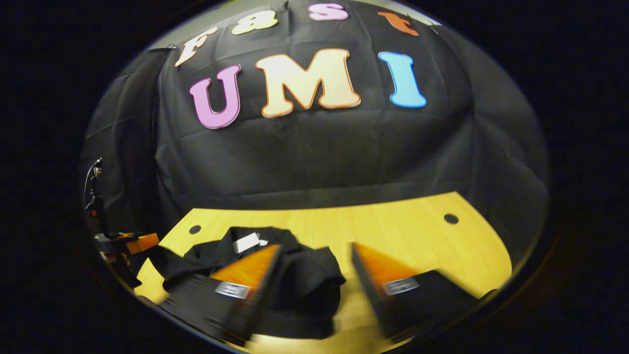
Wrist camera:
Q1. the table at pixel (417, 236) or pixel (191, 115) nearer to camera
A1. The table at pixel (417, 236).

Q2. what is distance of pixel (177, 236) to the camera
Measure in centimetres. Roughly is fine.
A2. 42 centimetres.

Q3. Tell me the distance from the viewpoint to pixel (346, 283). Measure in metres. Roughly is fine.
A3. 0.26 metres.

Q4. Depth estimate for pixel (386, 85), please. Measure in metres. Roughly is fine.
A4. 0.43 metres.

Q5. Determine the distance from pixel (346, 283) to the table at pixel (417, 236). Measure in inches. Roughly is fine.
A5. 9 inches.

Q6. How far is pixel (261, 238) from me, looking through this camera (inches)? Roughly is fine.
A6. 16 inches.

